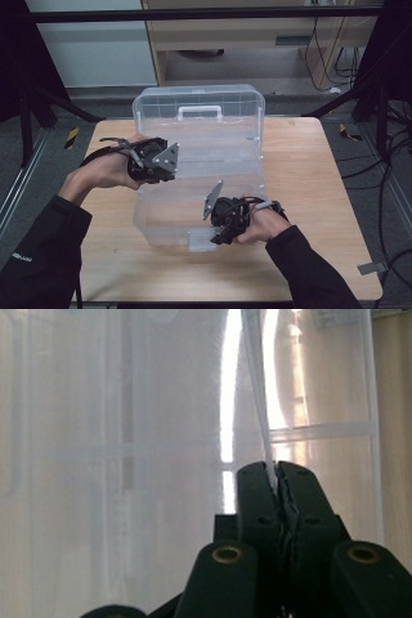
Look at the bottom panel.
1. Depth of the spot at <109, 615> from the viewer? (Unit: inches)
about 2.4 in
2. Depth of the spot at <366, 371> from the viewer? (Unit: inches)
about 10.6 in
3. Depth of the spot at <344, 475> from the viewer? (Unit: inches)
about 10.6 in
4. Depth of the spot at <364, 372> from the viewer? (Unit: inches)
about 10.6 in
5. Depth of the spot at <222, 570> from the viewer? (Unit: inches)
about 2.7 in
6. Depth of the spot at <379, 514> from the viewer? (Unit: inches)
about 10.1 in
